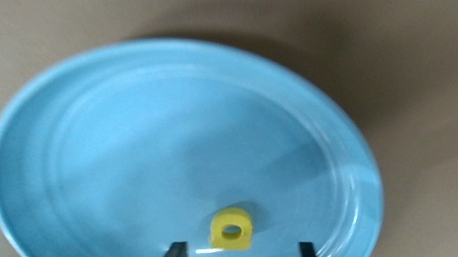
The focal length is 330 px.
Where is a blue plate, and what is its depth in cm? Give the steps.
Pixel: (159, 147)
Edges: (0, 116), (372, 248)
Apparent size = sqrt((372 - 0)**2 + (248 - 116)**2) = 395 px
True size ~ 18.7 cm
Distance = focal length * true size / apparent size = 330 * 18.7 / 395 = 15.6 cm
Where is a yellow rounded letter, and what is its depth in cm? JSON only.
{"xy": [231, 229], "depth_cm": 19.2}
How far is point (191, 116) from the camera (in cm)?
15.8
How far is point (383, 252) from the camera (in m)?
0.215
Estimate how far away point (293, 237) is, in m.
0.195
